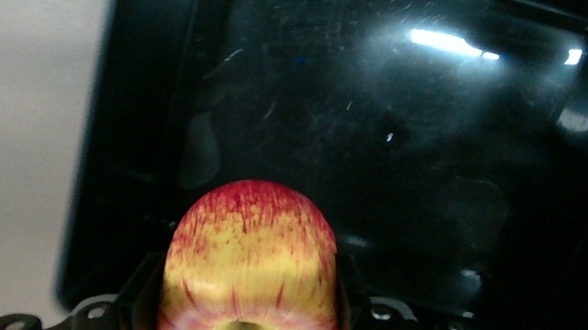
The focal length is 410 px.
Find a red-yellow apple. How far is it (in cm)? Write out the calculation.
Location: (249, 306)
Edges: (163, 280), (336, 280)
Size in pixels = 336 − 163 = 173 px
Physical size ≈ 5.5 cm
Depth = focal length × physical size ÷ size in pixels = 410 × 5.5 ÷ 173 = 13.0 cm
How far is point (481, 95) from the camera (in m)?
0.265
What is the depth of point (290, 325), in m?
0.124
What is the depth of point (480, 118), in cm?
26.8
